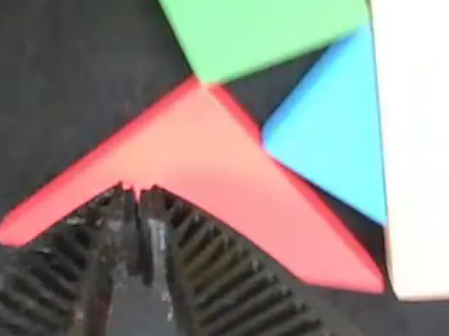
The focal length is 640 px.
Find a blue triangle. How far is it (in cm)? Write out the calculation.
Location: (323, 132)
Opposite edges: (264, 133), (379, 124)
Span in pixels = √((379 − 264)² + (133 − 124)²) = 115 px
Real span ≈ 2.4 cm
Distance = focal length × real span / span in pixels = 640 × 2.4 / 115 = 13.4 cm
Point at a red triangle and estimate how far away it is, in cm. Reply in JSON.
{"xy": [192, 146], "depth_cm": 14.3}
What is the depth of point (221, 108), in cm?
13.8
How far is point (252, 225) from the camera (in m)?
0.153
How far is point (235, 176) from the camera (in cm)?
14.6
